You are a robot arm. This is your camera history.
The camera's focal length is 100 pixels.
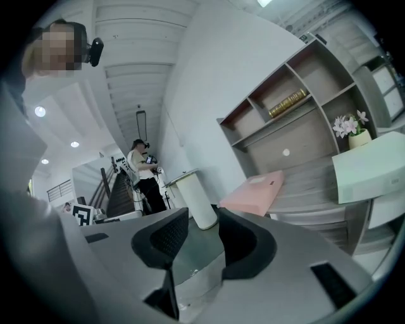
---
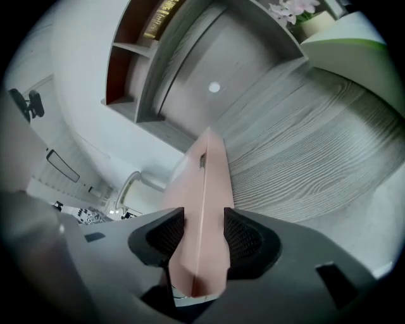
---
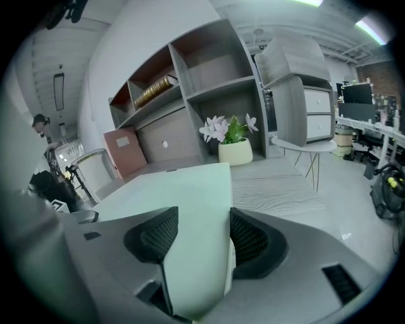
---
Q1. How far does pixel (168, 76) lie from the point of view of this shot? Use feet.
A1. 0.9 feet

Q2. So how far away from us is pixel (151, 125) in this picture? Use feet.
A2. 1.9 feet

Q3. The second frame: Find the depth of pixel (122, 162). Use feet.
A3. 3.6 feet

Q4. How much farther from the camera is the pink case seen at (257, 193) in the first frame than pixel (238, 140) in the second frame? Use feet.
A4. 0.5 feet

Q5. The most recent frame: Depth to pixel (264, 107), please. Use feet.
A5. 0.8 feet

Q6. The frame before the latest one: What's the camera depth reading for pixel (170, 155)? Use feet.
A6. 2.6 feet

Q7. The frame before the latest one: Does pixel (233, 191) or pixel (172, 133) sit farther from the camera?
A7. pixel (172, 133)

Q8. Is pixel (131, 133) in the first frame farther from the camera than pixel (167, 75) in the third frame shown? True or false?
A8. true

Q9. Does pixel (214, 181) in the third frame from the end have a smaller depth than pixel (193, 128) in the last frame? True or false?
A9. false

